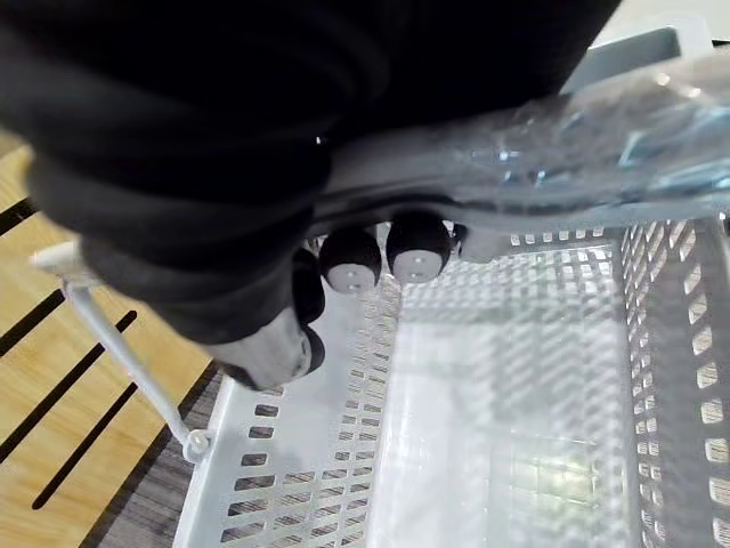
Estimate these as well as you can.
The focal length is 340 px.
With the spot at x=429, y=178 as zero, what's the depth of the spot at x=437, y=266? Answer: approximately 22 millimetres
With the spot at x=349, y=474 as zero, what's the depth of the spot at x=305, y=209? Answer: approximately -207 millimetres
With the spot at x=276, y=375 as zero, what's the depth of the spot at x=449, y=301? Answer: approximately 248 millimetres
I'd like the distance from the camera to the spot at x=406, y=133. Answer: approximately 69 millimetres
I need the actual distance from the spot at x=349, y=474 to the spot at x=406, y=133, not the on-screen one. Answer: approximately 268 millimetres
